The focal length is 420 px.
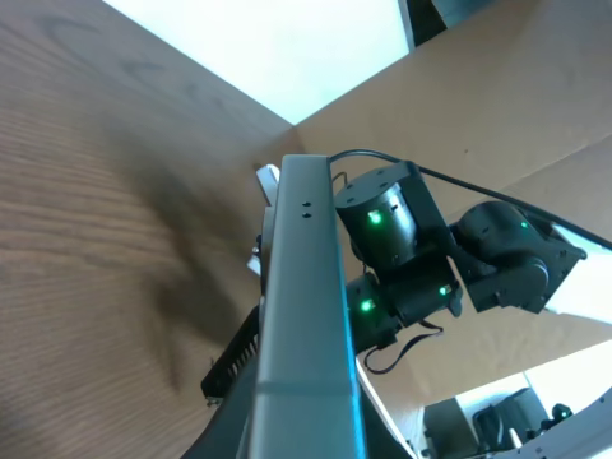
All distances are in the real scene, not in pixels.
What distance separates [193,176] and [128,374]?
11.07 inches

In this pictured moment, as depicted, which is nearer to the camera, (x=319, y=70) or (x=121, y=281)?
(x=121, y=281)

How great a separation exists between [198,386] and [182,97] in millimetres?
420

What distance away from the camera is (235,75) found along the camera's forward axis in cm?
81.8

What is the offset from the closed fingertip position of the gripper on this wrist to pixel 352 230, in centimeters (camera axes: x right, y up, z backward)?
(3.4, 3.3, -21.0)

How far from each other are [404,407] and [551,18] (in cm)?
94.0

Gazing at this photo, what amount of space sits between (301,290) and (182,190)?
42.4 cm

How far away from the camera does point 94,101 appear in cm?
41.2

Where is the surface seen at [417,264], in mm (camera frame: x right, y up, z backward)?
(87, -27, -321)

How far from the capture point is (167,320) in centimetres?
35.9

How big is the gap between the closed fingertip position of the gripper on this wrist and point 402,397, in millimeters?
869

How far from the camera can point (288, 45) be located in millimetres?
803

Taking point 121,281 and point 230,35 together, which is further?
point 230,35

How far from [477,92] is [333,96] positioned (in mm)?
360

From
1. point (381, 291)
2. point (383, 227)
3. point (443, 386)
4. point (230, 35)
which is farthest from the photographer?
point (443, 386)

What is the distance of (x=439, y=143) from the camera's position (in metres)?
1.022

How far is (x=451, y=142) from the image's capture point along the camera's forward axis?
1012 mm

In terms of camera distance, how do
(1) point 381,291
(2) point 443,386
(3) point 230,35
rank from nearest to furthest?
(1) point 381,291, (3) point 230,35, (2) point 443,386

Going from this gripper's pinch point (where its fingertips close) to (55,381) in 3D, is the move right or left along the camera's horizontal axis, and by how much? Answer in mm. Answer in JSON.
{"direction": "left", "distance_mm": 150}

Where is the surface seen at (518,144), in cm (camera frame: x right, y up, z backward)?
(49.6, 19.8, -95.8)

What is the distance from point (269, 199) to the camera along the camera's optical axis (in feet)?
2.339

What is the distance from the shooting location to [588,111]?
912 millimetres

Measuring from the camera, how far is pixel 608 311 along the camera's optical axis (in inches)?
12.32

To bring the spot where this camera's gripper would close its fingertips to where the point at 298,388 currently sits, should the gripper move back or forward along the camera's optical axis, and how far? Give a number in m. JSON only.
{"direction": "back", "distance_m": 0.027}

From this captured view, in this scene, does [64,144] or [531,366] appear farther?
[531,366]

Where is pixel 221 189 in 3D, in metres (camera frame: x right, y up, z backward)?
(-0.117, 0.055, -0.575)

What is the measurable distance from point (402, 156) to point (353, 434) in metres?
1.043
